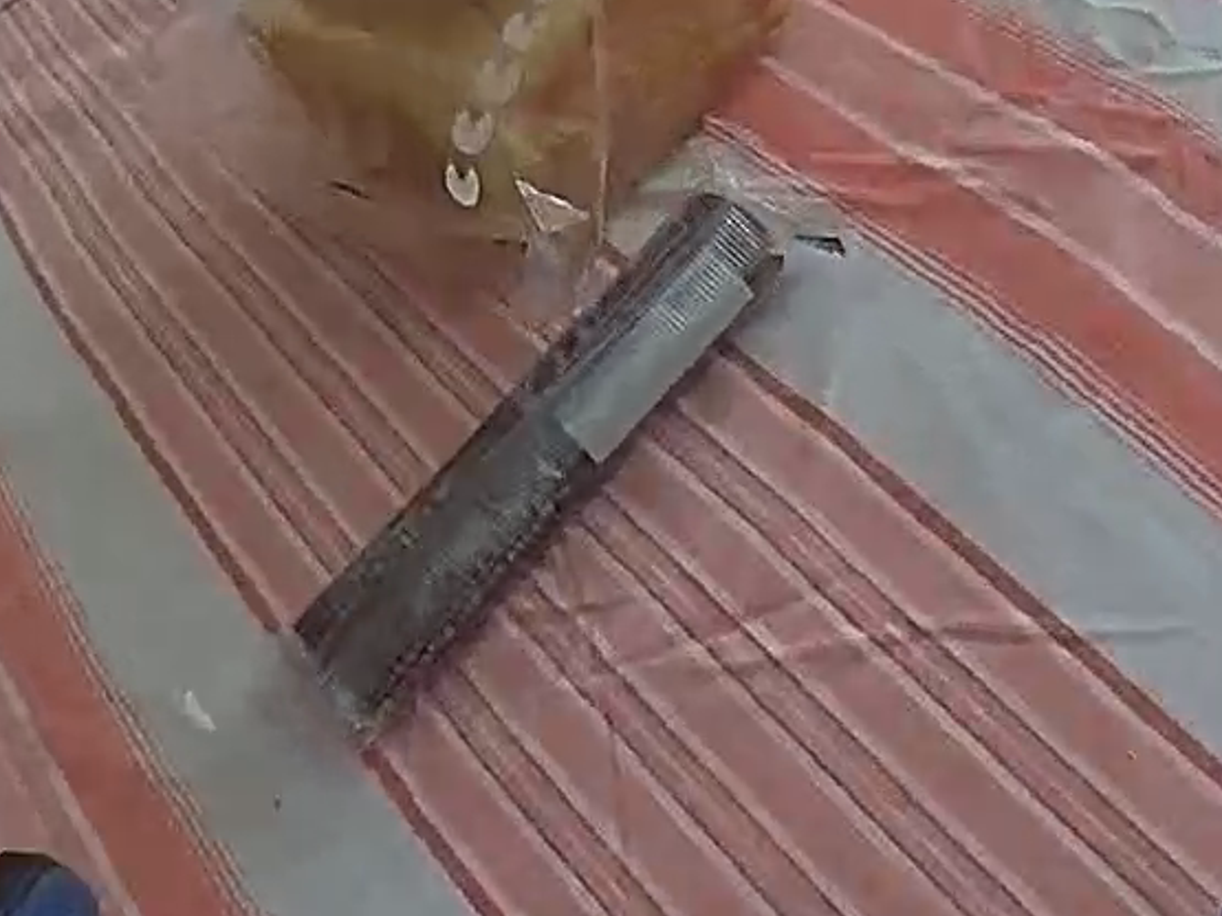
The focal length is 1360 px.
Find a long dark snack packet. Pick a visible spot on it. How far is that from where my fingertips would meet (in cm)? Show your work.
Where the fingertips would meet: at (650, 829), depth ~ 13.1 cm
Long dark snack packet: at (542, 463), depth ~ 19.3 cm
Forward = object depth - fingertip depth = 19.3 - 13.1 = 6.2 cm
Right of the fingertips ~ -1.5 cm
Down from the fingertips ~ -3.7 cm
Total distance = sqrt(forward**2 + right**2 + down**2) = sqrt(6.2**2 + (-1.5)**2 + (-3.7)**2) = 7.4 cm
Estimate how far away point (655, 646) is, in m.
0.190
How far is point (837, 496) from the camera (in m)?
0.193
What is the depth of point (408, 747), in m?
0.193
